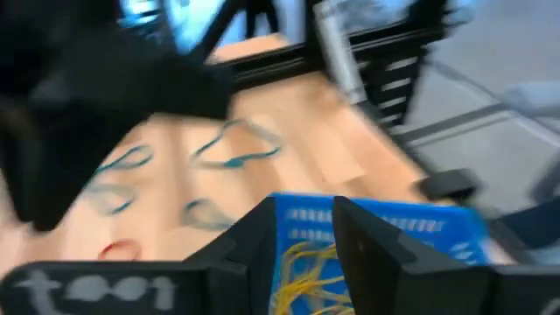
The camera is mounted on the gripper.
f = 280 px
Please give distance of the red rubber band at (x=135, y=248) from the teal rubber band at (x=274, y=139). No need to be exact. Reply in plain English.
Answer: They're about 195 millimeters apart.
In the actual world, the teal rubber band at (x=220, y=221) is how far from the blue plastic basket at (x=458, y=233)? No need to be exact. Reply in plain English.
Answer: Estimated: 204 millimeters.
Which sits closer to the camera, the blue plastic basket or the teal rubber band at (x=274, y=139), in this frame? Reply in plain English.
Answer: The blue plastic basket is nearer the lens.
